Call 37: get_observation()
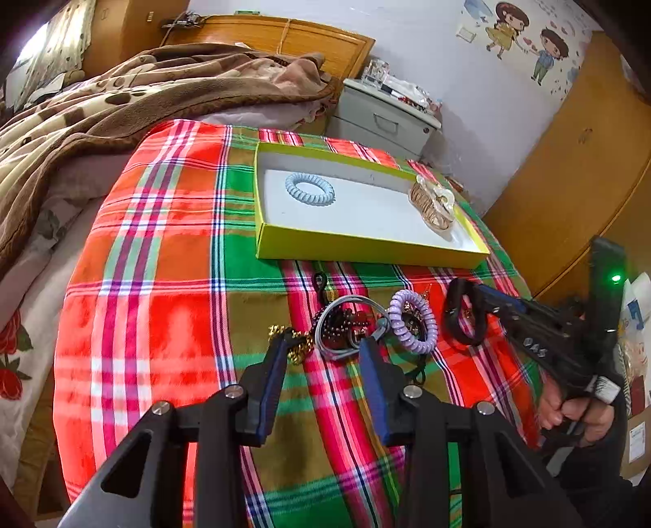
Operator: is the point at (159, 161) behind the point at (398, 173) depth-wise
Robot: no
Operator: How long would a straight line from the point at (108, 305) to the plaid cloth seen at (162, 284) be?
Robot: 4.3cm
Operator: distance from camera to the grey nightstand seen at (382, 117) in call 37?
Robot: 78.2cm
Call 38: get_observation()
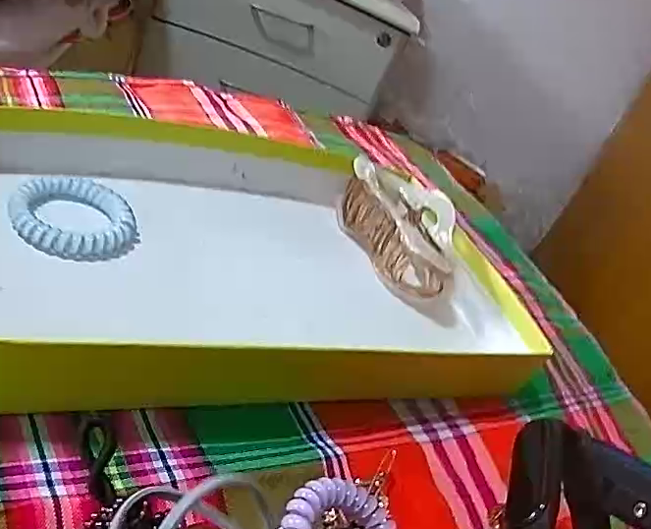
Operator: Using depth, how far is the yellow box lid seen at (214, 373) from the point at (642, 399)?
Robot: 100.9cm
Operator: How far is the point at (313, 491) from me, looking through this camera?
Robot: 16.1cm
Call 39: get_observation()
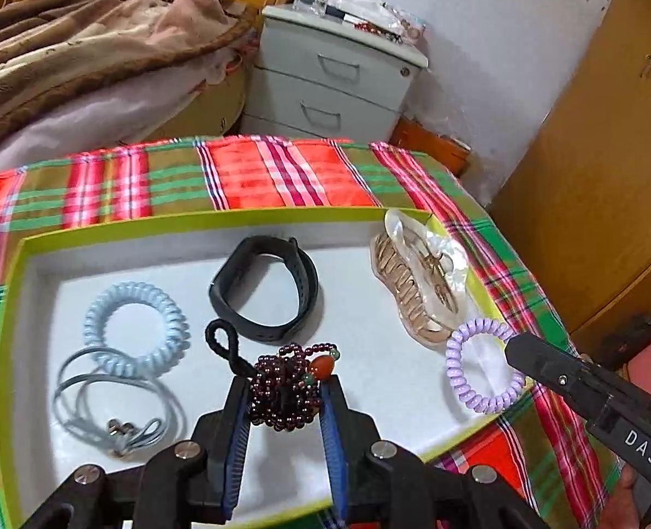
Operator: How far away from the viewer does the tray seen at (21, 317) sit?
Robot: 11.2cm
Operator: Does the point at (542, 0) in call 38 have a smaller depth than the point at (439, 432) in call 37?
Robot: no
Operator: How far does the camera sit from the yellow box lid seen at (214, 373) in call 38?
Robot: 18.4cm
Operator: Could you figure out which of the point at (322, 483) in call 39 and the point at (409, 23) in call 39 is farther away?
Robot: the point at (409, 23) in call 39
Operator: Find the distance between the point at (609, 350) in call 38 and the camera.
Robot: 112.5cm
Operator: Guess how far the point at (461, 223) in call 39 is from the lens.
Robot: 32.0cm
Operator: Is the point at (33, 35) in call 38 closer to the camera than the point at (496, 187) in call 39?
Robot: yes
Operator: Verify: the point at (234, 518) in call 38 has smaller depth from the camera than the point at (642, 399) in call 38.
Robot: yes
